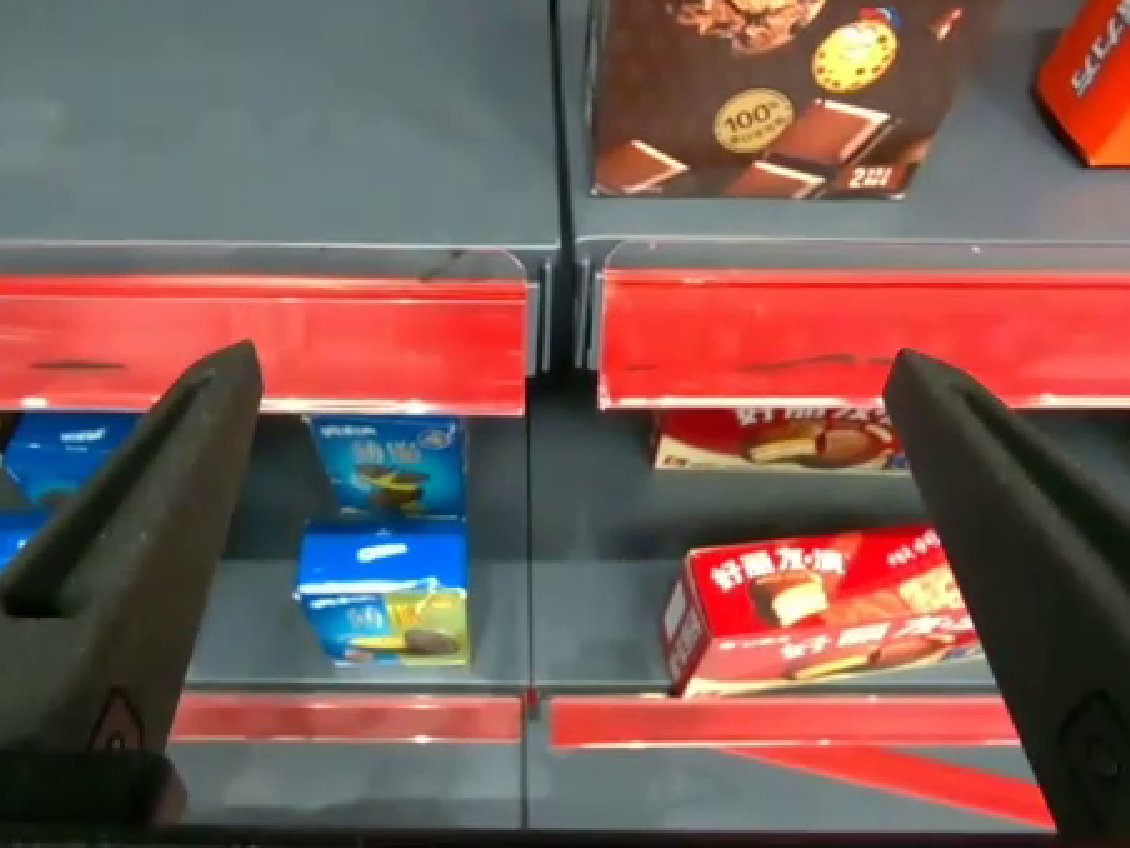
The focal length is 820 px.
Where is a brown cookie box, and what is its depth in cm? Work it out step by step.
Pixel: (801, 61)
Opposite edges: (591, 72), (963, 72)
Size in pixels = 963 − 591 = 372 px
Actual size ≈ 9.3 cm
Distance from the camera = focal length × actual size ÷ size in pixels = 820 × 9.3 ÷ 372 = 20.5 cm
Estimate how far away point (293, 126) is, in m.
0.27
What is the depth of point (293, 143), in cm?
26.0
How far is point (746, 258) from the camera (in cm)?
23.1
